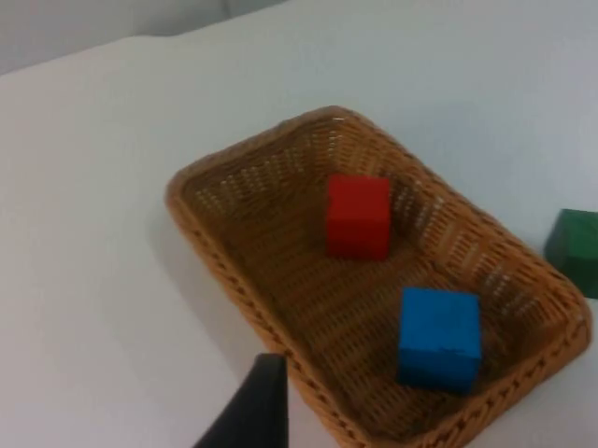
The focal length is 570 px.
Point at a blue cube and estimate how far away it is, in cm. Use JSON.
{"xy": [439, 335], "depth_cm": 37.4}
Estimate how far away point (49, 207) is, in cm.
53.3
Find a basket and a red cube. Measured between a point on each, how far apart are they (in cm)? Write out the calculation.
Basket: at (246, 144), depth ≈ 49.6 cm
Red cube: at (357, 216), depth ≈ 44.4 cm
Gap across the image ≈ 11.2 cm
Depth gap = 49.6 - 44.4 = 5.2 cm
Distance = sqrt(gap across the image^2 + depth gap^2) = sqrt(11.2^2 + 5.2^2) = 12.3 cm
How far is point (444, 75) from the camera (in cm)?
65.8
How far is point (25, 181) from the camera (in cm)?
55.5
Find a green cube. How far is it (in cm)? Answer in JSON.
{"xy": [575, 240], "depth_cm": 44.0}
